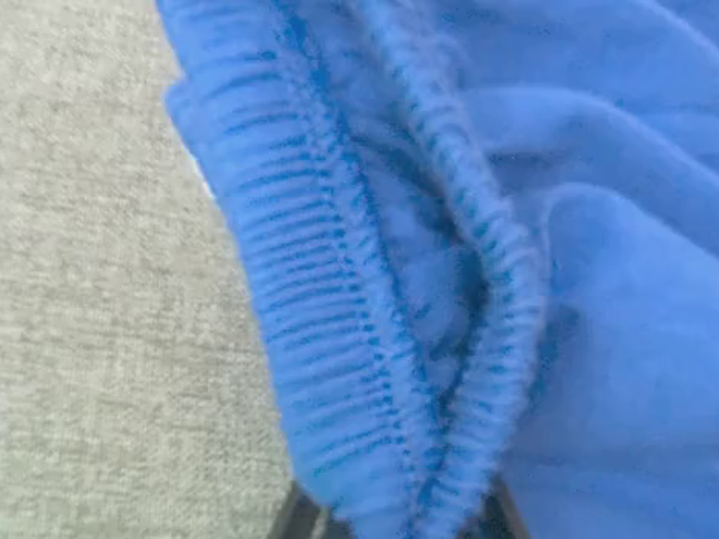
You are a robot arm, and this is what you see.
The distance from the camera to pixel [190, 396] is 4.4 inches.
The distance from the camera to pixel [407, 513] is 3.1 inches.
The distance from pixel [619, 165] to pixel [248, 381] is 2.4 inches.
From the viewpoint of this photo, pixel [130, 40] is 5.7 inches away.
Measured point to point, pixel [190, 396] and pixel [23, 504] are 1.0 inches apart.
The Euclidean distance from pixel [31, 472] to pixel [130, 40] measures 3.1 inches.
